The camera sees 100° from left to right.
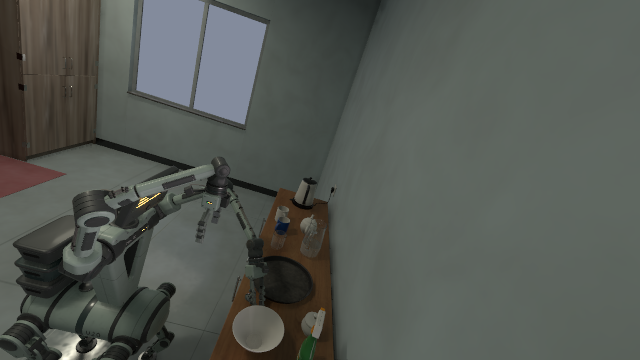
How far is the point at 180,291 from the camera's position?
206.4cm

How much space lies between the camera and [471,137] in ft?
2.086

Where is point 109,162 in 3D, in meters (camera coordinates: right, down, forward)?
(-2.717, -0.226, 3.465)

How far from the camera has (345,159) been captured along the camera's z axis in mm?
2274

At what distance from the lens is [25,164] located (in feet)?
9.431

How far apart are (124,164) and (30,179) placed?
934 mm

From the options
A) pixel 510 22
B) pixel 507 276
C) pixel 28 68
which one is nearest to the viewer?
pixel 507 276

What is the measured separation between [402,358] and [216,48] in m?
3.841

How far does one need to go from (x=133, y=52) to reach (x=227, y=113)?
4.423 ft

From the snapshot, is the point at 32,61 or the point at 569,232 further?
the point at 32,61

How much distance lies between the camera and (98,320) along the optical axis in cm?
114.6

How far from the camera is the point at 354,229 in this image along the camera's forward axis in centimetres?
136.9

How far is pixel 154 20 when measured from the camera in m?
3.354

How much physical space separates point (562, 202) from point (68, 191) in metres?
3.703

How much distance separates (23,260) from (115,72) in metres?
3.323

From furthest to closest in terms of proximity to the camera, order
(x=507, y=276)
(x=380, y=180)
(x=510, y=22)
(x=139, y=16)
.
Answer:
1. (x=139, y=16)
2. (x=380, y=180)
3. (x=510, y=22)
4. (x=507, y=276)

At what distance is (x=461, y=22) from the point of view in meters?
0.876

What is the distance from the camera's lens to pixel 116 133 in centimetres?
375.4

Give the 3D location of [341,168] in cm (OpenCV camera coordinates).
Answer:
(18.7, -10.0, 233.6)

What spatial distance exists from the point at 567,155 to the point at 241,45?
374.2 cm

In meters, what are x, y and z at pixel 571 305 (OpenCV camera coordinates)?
(0.311, 0.155, 0.332)

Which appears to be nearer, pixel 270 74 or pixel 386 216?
pixel 386 216

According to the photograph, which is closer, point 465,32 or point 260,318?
point 465,32
